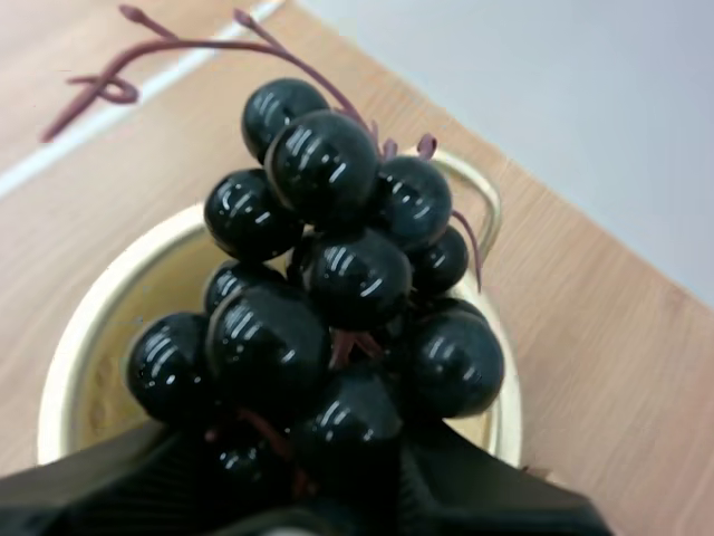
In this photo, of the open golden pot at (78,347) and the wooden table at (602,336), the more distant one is the wooden table.
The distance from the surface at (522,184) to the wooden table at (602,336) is 10.3 centimeters.
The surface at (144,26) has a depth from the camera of 29.8 centimeters.
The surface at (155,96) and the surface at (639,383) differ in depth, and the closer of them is the surface at (639,383).
